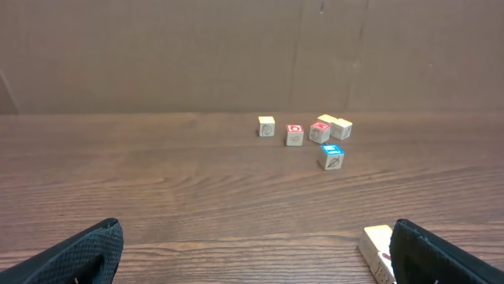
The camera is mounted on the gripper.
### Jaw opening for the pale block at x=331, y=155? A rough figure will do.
Probably around 4 centimetres.

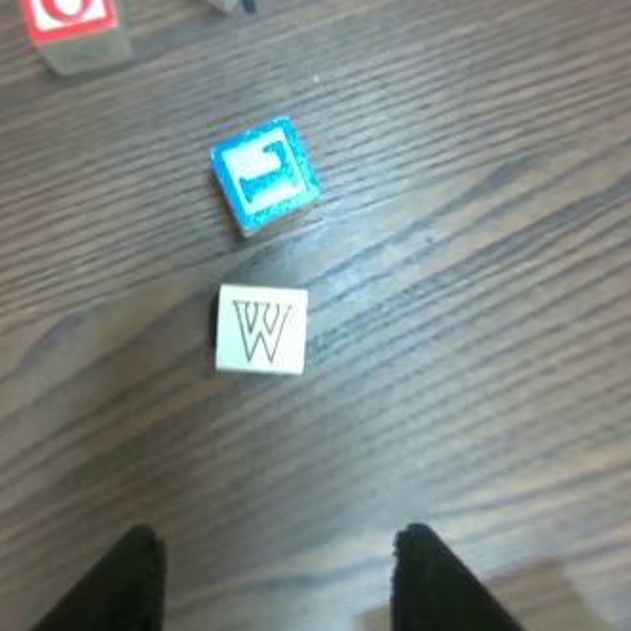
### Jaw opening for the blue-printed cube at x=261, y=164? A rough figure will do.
Probably around 3 centimetres.

